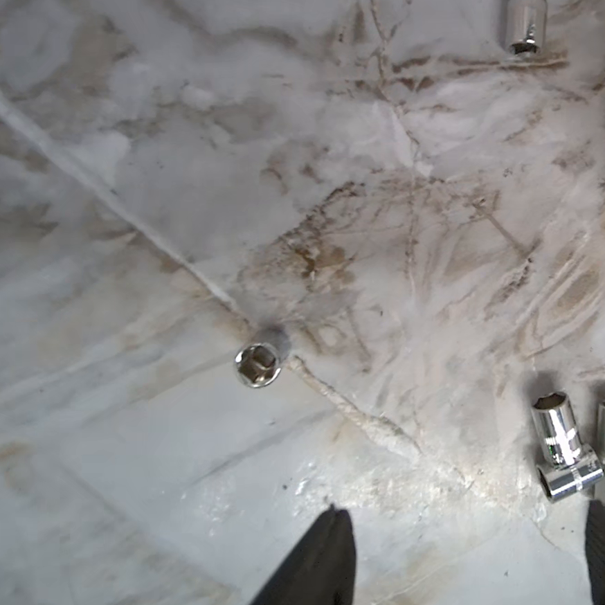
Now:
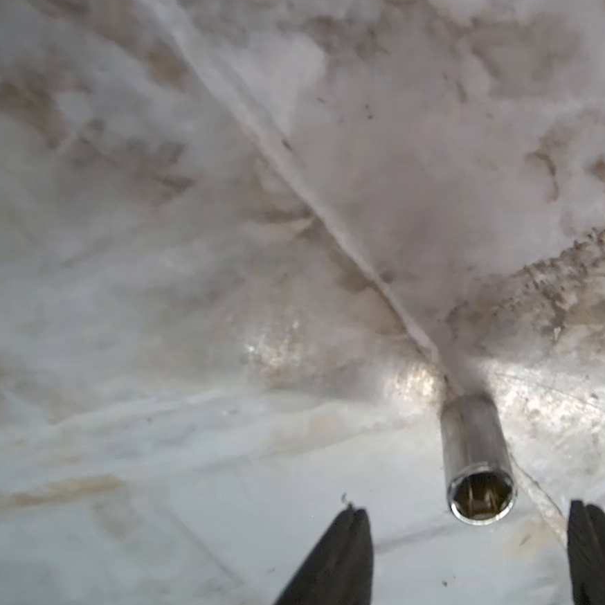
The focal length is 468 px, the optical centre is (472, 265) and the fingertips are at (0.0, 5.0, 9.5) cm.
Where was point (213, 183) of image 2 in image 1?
[70, 222]
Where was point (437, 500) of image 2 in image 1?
[260, 412]
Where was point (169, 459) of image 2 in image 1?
[58, 419]
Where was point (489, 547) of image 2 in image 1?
[313, 448]
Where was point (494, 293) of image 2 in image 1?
[263, 257]
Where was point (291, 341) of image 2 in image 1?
[135, 314]
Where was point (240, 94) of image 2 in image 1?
[81, 169]
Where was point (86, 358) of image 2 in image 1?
out of view
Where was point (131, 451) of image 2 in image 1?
[29, 418]
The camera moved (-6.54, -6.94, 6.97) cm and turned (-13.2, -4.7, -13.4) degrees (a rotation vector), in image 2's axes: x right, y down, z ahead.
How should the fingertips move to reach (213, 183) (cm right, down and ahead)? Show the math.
In image 1: (70, 222)
Lens distortion: small
Corrected for the turn = (70, 222) rotated by (13.2, 4.7, 13.4) degrees = (140, 26)
Parallax in y = 26 - 183 = -157 px
Pixels from centre = 26 - 265 = -239 px
Depth = (focal length * move down - pixels from centre * move ahead) / parallax = (468 * (-6.94) - (-239) * 6.97) / (-157) = (-3247.92 - (-1665.83)) / (-157) = -1582.09 / (-157) = 10.1 cm
Right of the camera = (x - centre x) * depth / focal length = (213 - 472) * 10.1 / 468 = -5.6 cm
Down from the camera = (y - centre y) * depth / focal length = (183 - 265) * 10.1 / 468 = -1.8 cm
Offset = (right, down, depth) - fingertips = (-5.6, -1.8, 10.1) - (0.0, 5.0, 9.5) = (-5.6, -6.8, 0.6) cm
Between the fingers? no
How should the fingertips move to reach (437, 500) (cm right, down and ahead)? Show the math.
In image 1: (260, 412)
Lens distortion: small
Corrected for the turn = (260, 412) rotated by (13.2, 4.7, 13.4) degrees = (296, 253)
Parallax in y = 253 - 500 = -247 px
Pixels from centre = 253 - 265 = -12 px
Depth = (focal length * move down - pixels from centre * move ahead) / parallax = (468 * (-6.94) - (-12) * 6.97) / (-247) = (-3247.92 - (-83.64)) / (-247) = -3164.28 / (-247) = 12.8 cm
Right of the camera ~ -1.0 cm
Down from the camera ~ 6.0 cm
Offset = (right, down, depth) - fingertips = (-1.0, 6.0, 12.8) - (0.0, 5.0, 9.5) = (-1.0, 1.0, 3.3) cm
Between the fingers? no
